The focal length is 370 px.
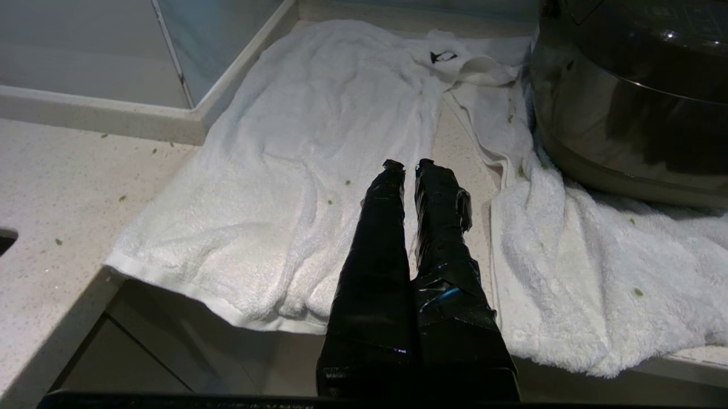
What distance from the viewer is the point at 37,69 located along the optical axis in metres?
0.439

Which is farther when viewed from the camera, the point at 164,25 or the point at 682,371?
the point at 164,25

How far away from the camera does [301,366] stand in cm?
56.1

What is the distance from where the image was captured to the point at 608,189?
38.9 centimetres

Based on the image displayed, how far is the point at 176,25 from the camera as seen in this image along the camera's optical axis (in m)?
0.393

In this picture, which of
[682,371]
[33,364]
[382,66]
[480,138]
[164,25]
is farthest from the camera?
[382,66]

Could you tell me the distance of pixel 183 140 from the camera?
1.512 feet

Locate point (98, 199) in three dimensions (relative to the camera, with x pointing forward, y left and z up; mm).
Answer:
(404, 289, 13)

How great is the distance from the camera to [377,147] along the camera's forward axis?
1.541 ft

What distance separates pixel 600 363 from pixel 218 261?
1.132ft

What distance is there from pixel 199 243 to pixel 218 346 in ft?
0.911

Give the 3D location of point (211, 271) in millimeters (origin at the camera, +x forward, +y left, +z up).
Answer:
(347, 141, -56)

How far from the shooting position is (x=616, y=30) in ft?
1.009

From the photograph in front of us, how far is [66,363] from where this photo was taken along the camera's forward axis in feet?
1.110

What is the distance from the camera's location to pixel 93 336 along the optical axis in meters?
0.372

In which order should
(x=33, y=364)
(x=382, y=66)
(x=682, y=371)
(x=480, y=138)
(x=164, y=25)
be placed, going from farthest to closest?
(x=382, y=66)
(x=480, y=138)
(x=164, y=25)
(x=682, y=371)
(x=33, y=364)

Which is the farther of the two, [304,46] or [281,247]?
[304,46]

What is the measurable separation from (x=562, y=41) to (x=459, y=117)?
169 millimetres

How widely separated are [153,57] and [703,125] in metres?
0.527

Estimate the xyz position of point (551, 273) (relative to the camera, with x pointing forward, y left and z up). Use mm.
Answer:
(344, -175, -58)

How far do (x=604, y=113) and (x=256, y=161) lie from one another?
36.3 centimetres

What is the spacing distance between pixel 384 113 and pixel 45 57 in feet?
1.338

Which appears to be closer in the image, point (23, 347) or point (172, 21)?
point (23, 347)
